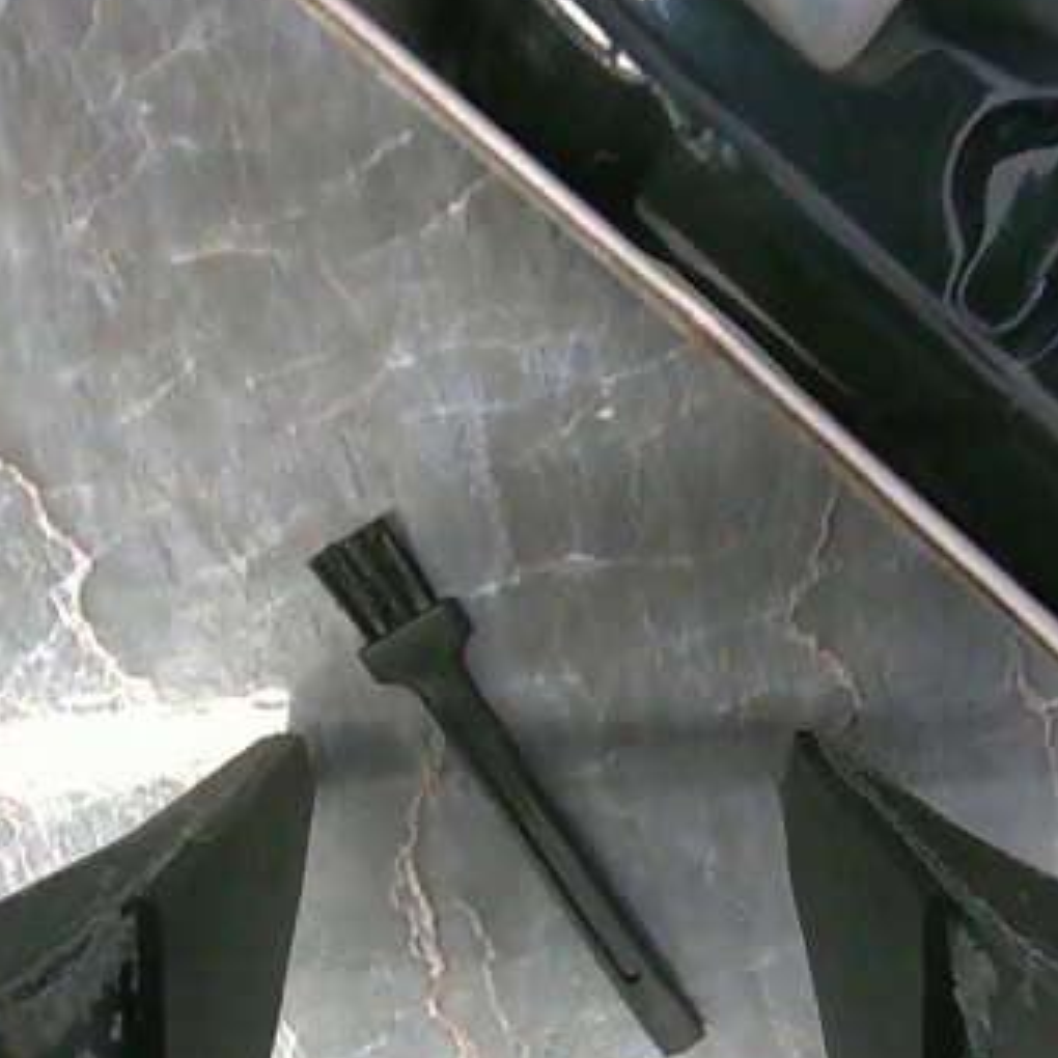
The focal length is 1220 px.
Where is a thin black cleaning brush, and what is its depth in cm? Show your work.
Location: (415, 630)
Edge pixels: (339, 541), (681, 985)
Size in the image = sqrt((681 - 339)^2 + (985 - 541)^2) = 560 px
Real size ≈ 7.3 cm
Depth = focal length * real size / size in the image = 1220 * 7.3 / 560 = 15.9 cm
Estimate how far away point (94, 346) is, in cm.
14.3
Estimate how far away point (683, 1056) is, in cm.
16.2
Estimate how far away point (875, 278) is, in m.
0.09
